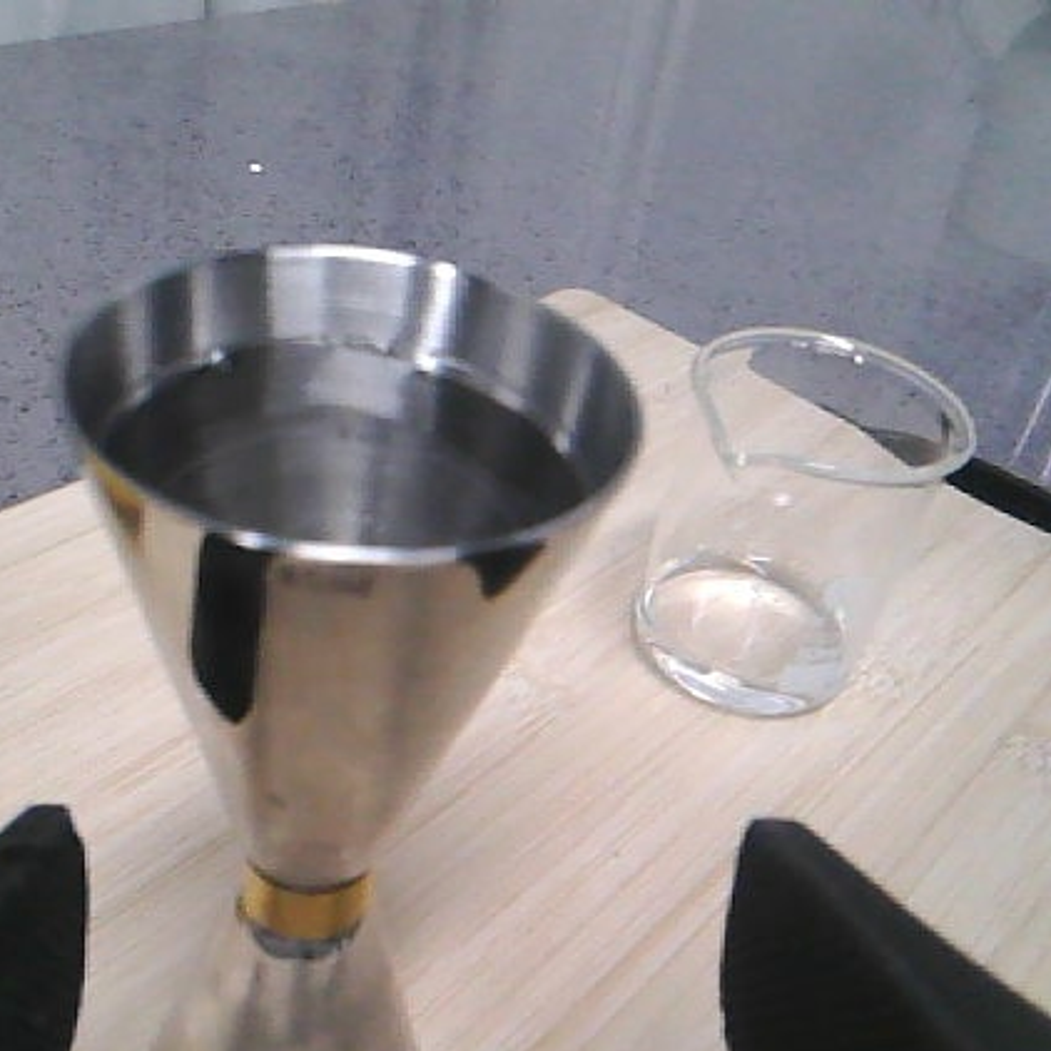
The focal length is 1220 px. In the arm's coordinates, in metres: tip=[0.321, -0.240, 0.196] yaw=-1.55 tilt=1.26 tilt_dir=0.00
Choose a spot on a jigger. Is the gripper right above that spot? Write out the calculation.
Jigger: pixel (352, 449)
Where the gripper would land: (413, 896)
Offset right in the picture ≈ -0.010 m
Offset up in the picture ≈ 0.019 m
Picture right, in the arm's axes = (cos(yaw), sin(yaw)) = (cos(-1.55), sin(-1.55)) = (0.021, -1.000)
Picture up, in the arm's axes = (-sin(yaw), cos(yaw)) = (1.000, 0.021)
Move = offset right × picture right + offset up × picture up = -0.010 × (0.021, -1.000) + 0.019 × (1.000, 0.021) = (0.019, 0.010) m
Target = tip + move = (0.321, -0.240) + (0.019, 0.010) = (0.340, -0.230) m
Length of the move = √(0.019² + 0.010²) = 0.021 m
Lined up (within 0.02 m)? 0.021 ≥ 0.02, so no
